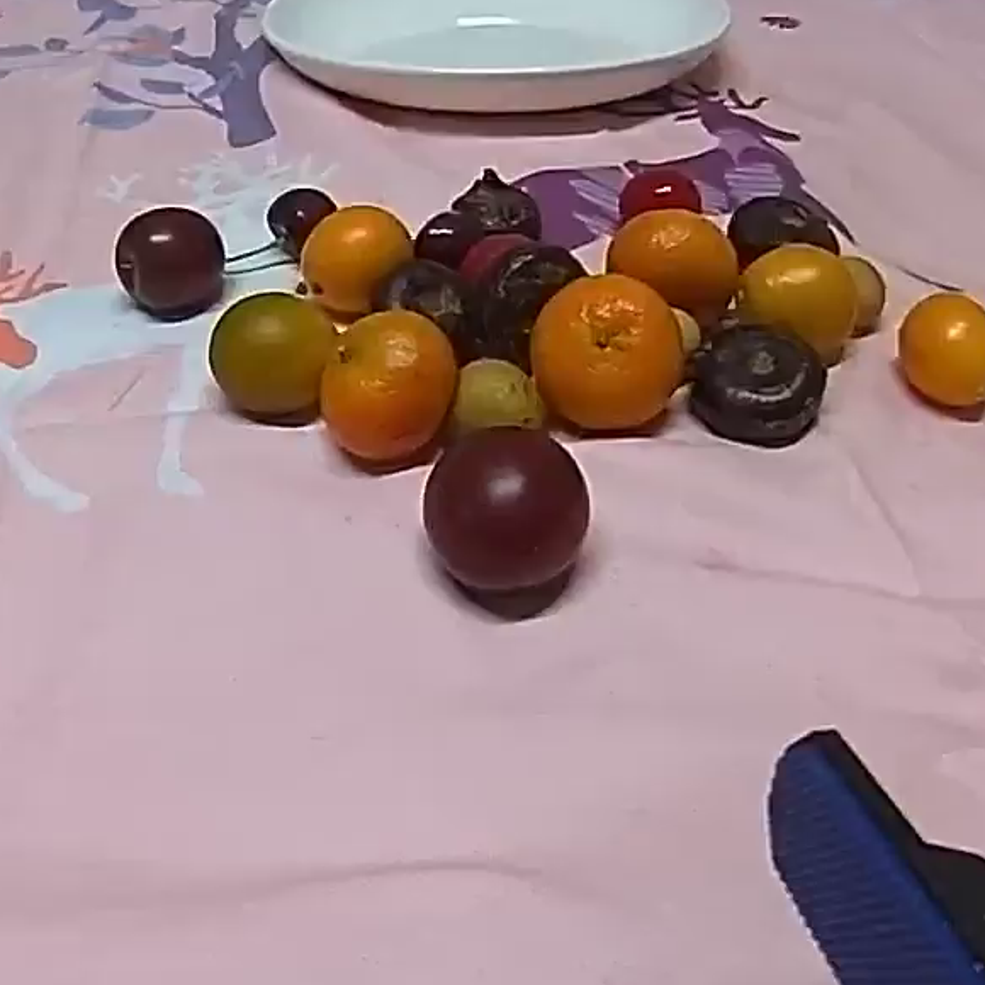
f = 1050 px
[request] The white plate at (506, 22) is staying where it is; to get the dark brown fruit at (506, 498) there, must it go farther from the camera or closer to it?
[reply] Farther.
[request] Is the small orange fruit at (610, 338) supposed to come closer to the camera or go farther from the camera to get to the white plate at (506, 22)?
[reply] Farther.
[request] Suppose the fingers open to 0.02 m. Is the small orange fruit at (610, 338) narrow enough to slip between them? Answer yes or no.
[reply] No.
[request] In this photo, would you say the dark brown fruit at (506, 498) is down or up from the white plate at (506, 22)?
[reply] Down.
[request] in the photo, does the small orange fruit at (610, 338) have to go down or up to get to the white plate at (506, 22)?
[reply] Up.
